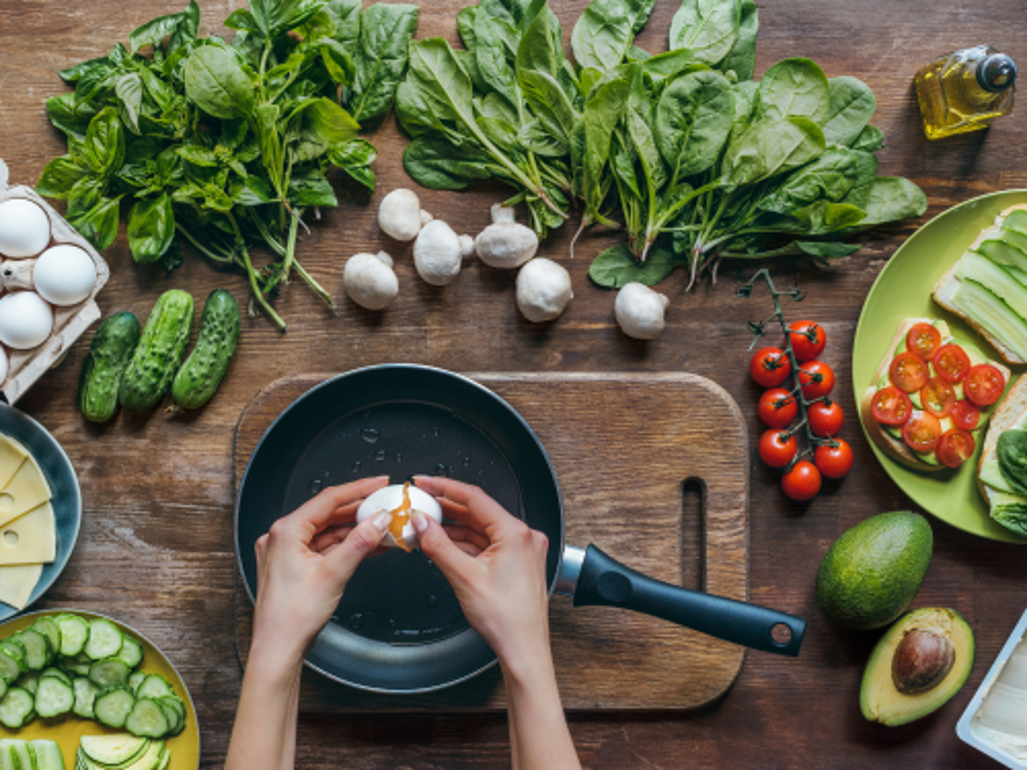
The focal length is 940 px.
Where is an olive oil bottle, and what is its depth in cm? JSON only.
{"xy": [966, 91], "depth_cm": 70.4}
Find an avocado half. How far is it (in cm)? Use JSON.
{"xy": [884, 658], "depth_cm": 69.8}
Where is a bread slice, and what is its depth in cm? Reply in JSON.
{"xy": [888, 438], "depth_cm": 69.6}
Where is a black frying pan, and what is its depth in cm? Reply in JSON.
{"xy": [413, 590], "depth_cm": 69.4}
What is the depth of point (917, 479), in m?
0.708
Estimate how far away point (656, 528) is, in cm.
69.1
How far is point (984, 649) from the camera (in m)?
0.727
